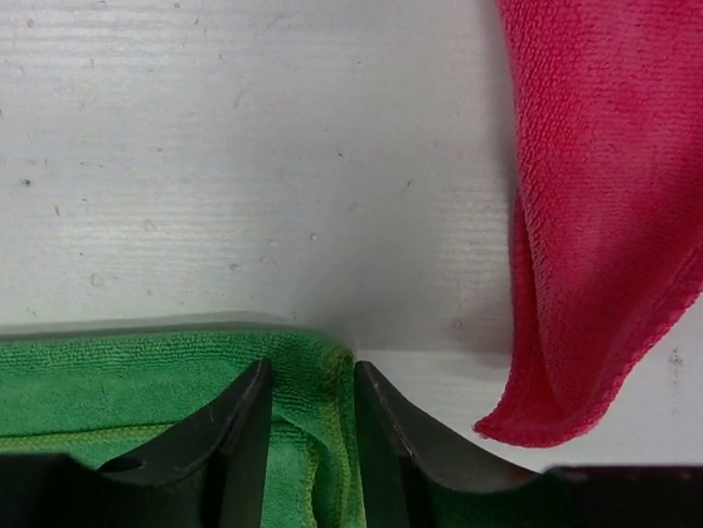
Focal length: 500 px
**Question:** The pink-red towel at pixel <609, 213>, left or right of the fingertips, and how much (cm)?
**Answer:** 6.9 cm to the right

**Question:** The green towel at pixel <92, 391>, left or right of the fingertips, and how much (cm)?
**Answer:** 7.9 cm to the left

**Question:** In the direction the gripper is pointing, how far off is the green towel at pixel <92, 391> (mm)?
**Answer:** 8 mm

